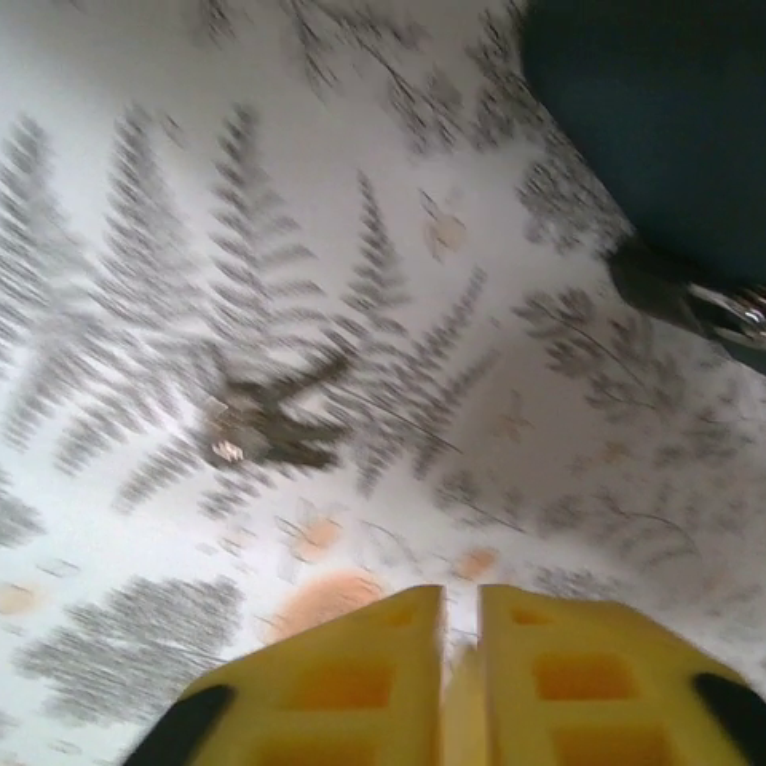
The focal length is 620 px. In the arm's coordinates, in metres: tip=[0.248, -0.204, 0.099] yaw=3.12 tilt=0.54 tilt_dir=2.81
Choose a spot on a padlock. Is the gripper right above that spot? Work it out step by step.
Padlock: at (656, 288)
Spot straight below the gripper: (288, 352)
Gap right in the image ≈ 0.102 m
Gap up in the image ≈ 0.001 m
Image right, in the arm's axes = (cos(yaw), sin(yaw)) = (cos(3.12), sin(3.12)) = (-1.000, 0.022)
Image up, in the arm's axes = (-sin(yaw), cos(yaw)) = (-0.022, -1.000)
Move = gap right × image right + gap up × image up = 0.102 × (-1.000, 0.022) + 0.001 × (-0.022, -1.000) = (-0.102, 0.001) m
Target = tip + move = (0.248, -0.204) + (-0.102, 0.001) = (0.146, -0.203) m
Distance to move = √((-0.102)² + 0.001²) = 0.102 m
Lined up (within 0.02 m)? 0.102 ≥ 0.02, so no
